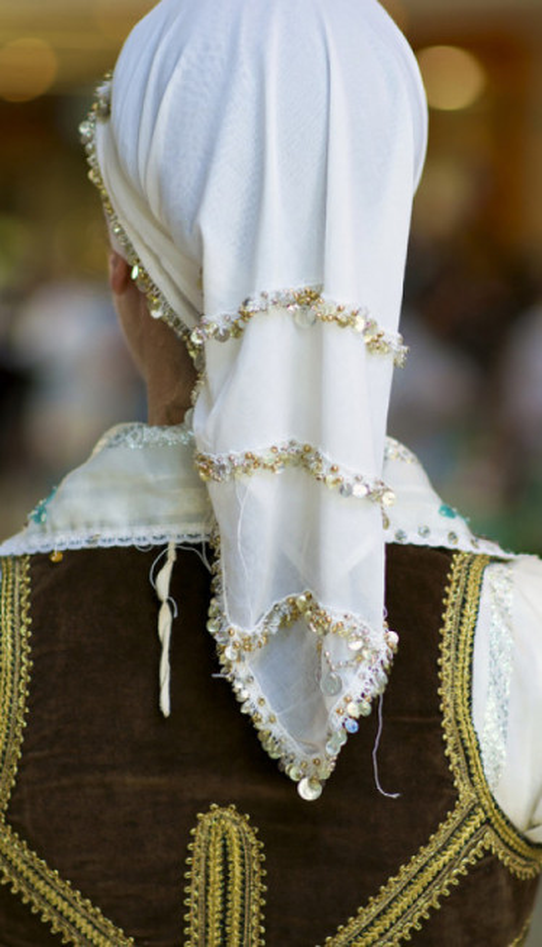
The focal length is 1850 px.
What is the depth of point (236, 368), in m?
0.989
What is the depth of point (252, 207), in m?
0.994
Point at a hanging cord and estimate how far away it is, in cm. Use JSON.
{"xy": [165, 621], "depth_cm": 105.0}
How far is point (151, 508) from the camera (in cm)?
108.4
